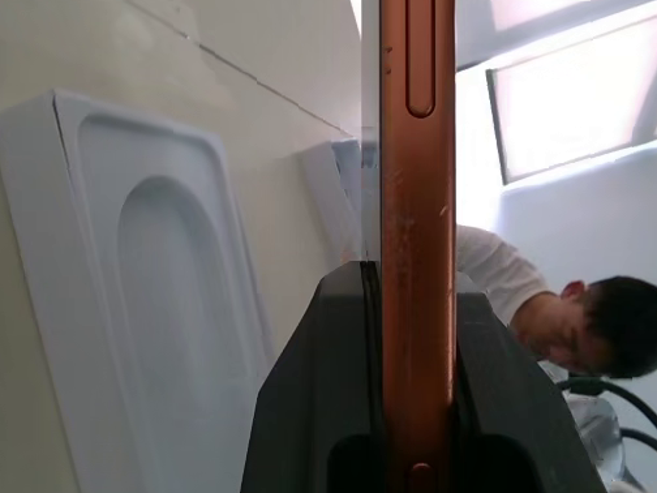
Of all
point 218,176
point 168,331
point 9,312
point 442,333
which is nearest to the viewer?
point 442,333

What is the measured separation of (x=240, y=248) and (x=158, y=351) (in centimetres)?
7.4

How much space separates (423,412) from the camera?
0.205ft

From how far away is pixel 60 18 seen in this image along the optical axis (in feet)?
0.57

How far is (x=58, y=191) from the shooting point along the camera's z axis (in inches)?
5.92

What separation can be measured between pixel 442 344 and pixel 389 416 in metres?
0.01

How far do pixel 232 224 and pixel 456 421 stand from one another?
0.609 feet

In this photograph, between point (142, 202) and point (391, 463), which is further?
point (142, 202)

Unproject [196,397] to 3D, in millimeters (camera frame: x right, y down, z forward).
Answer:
(-47, 54, 188)

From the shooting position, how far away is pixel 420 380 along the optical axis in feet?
0.20

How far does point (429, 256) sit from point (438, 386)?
1.6 cm

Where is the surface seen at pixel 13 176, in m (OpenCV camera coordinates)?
(-0.086, -0.019, 0.140)

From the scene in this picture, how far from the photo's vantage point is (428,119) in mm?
63

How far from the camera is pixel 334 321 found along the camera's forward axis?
0.07 m

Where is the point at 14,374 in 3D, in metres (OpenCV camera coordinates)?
(-0.077, 0.032, 0.127)

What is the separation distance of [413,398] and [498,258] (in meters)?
1.07

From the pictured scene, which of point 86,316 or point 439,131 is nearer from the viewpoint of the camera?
point 439,131

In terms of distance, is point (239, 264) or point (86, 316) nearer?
point (86, 316)

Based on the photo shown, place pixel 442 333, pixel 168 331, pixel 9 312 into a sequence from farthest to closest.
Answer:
pixel 168 331 > pixel 9 312 > pixel 442 333

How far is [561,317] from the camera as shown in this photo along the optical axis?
0.94 meters

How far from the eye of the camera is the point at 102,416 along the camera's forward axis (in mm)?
145

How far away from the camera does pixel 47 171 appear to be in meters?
0.15

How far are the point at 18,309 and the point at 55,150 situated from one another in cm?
4.9
